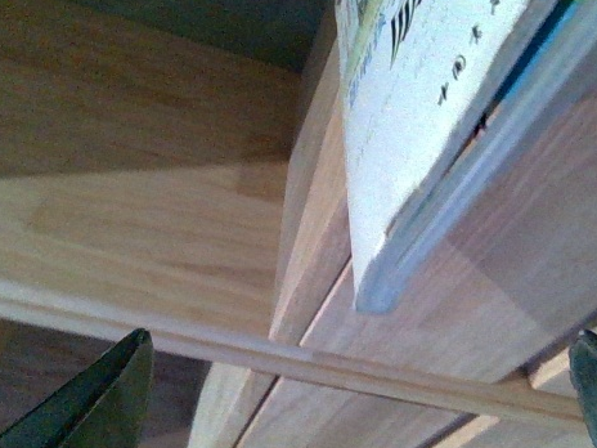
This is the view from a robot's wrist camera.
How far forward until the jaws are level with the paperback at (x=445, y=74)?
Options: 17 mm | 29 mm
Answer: 29 mm
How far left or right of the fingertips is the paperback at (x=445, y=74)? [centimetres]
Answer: Right: 1.8 cm
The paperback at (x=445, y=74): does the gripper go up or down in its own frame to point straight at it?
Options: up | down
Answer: up
